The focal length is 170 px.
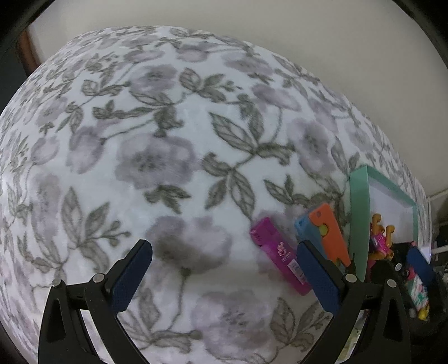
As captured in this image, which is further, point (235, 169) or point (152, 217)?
point (235, 169)

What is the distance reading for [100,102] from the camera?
144 millimetres

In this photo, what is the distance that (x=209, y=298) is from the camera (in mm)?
115

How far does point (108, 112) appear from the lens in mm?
143

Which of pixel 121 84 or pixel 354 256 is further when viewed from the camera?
pixel 121 84

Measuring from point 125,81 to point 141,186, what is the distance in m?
0.150

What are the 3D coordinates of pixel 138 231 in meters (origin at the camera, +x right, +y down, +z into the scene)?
(-0.066, 0.030, 0.120)

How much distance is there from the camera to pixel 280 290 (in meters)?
0.125

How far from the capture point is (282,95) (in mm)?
190

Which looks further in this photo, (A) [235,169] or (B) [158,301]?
(A) [235,169]

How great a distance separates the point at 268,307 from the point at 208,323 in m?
0.053

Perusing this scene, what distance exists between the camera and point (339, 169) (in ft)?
0.565

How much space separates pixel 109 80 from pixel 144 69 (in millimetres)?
51

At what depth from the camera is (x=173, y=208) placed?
0.130 meters

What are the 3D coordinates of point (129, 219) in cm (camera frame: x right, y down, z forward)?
(-7.3, 2.1, 12.1)

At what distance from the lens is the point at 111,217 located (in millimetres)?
118

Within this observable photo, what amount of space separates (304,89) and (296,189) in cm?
17.3
